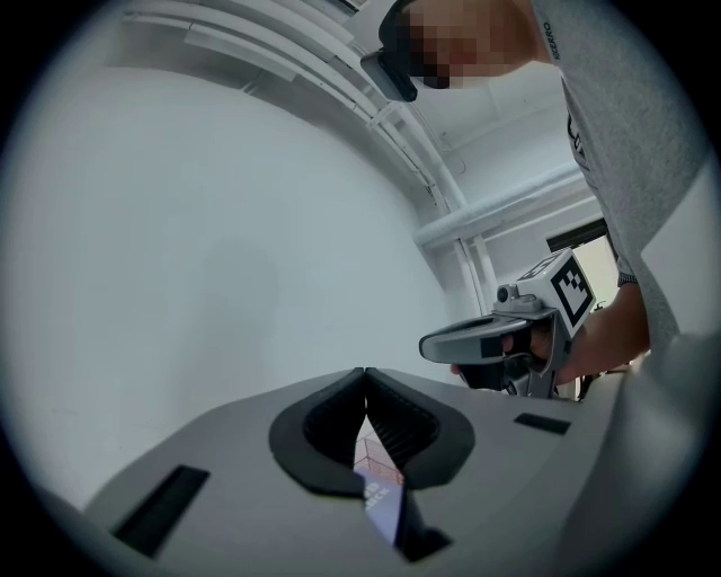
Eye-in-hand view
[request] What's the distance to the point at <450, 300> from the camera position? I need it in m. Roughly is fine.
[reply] 1.6 m
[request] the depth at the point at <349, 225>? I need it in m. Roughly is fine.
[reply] 0.8 m
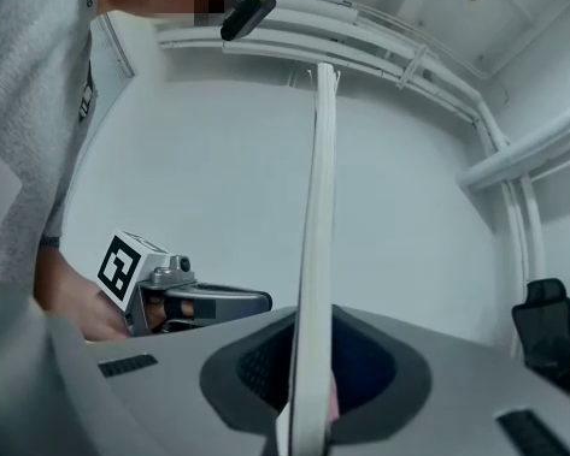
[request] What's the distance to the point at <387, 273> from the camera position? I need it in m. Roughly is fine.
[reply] 0.9 m
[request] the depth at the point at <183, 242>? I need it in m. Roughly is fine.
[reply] 0.9 m
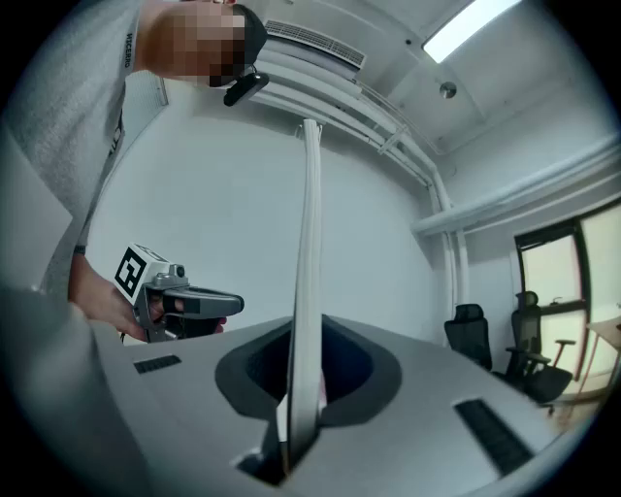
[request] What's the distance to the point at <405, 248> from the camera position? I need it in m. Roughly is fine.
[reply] 1.4 m
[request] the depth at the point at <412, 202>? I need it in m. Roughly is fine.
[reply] 1.6 m
